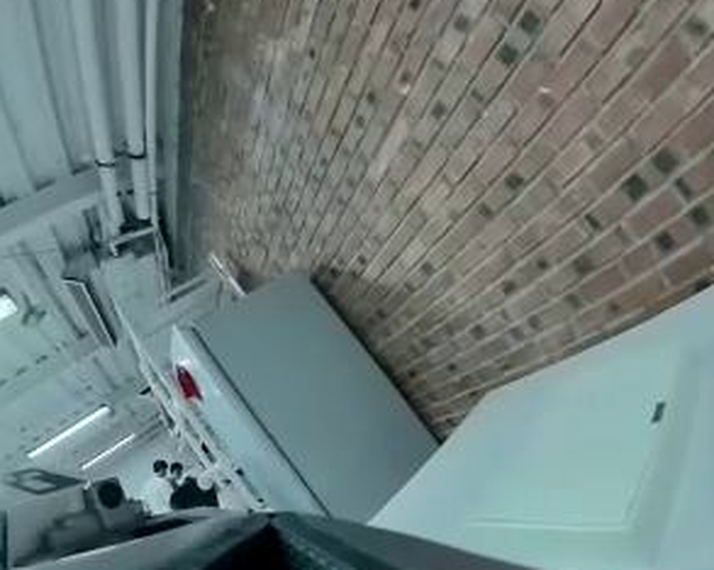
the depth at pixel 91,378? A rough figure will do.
10 ft
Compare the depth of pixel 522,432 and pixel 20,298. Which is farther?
Pixel 20,298
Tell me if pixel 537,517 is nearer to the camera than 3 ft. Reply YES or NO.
YES
